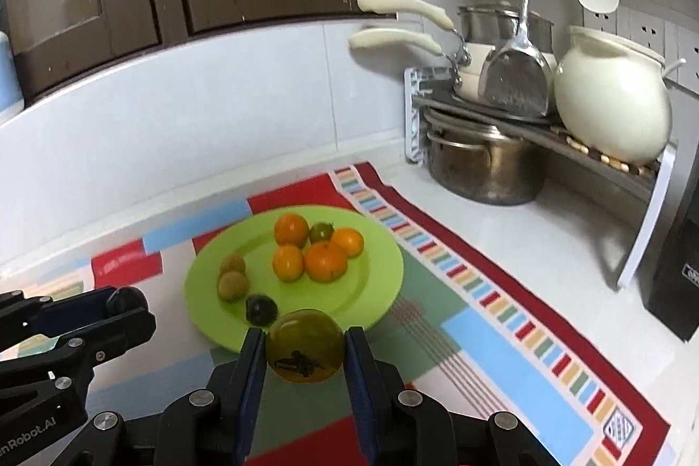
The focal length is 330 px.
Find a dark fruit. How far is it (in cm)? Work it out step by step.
Position in the image: (261, 308)
Opposite edges: (245, 310), (278, 310)
Size in the image = 278 - 245 = 33 px
Actual size ≈ 2.8 cm
Distance from the camera = focal length · actual size / size in the image = 330 · 2.8 / 33 = 28.0 cm
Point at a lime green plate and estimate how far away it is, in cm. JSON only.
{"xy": [374, 287], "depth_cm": 29.1}
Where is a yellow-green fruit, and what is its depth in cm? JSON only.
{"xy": [305, 346], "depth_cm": 11.1}
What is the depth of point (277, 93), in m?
0.409
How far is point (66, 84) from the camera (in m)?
0.324
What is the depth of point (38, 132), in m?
0.294
